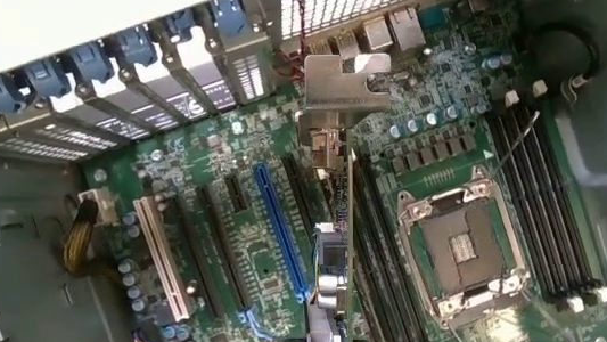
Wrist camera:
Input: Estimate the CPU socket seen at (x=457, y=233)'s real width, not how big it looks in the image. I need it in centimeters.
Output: 7.9 centimetres
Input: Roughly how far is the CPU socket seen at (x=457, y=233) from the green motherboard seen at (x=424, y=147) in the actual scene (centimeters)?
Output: 6.3 centimetres
